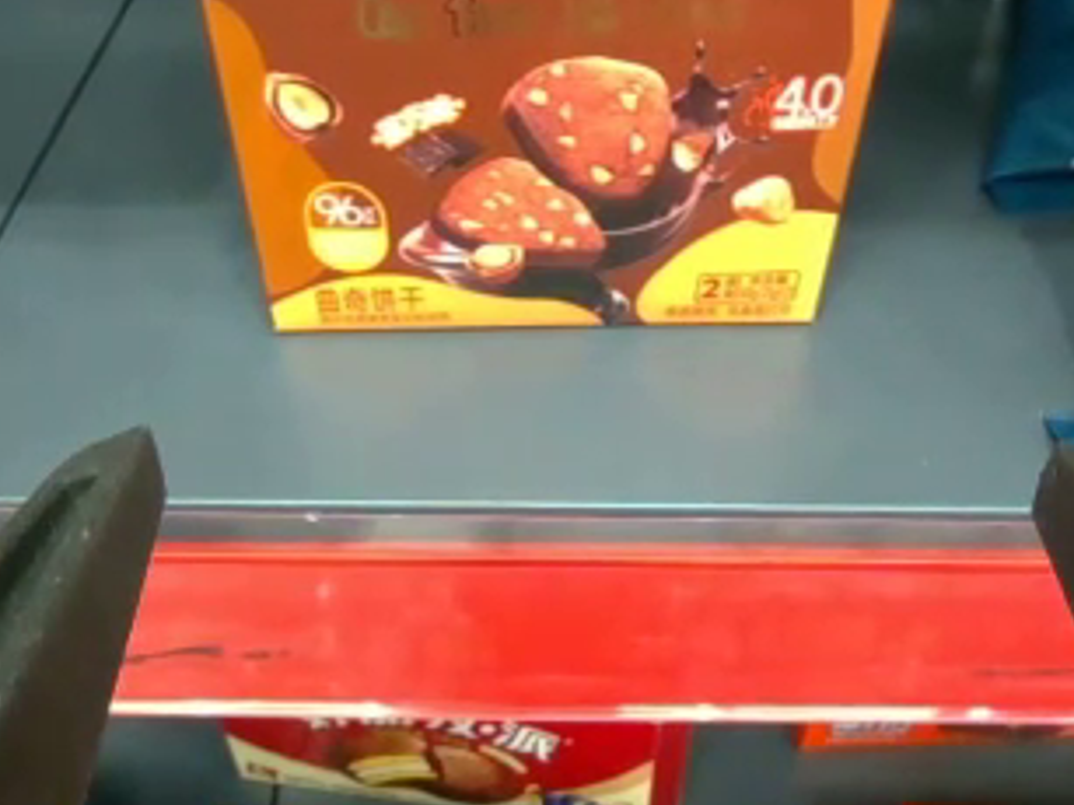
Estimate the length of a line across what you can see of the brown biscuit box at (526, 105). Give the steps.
Physical size ≈ 12.8 cm
Edges: (225, 105), (865, 105)
Size in the image = 865 − 225 = 640 px
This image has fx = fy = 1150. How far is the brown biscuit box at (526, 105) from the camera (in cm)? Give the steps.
Distance = focal length × physical size ÷ size in the image = 1150 × 12.8 ÷ 640 = 23.0 cm
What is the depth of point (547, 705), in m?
0.250
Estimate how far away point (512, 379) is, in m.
0.263
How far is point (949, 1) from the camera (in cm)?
39.4
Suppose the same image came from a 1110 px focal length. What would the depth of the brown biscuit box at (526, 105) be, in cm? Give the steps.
Distance = focal length × physical size ÷ size in the image = 1110 × 12.8 ÷ 640 = 22.2 cm
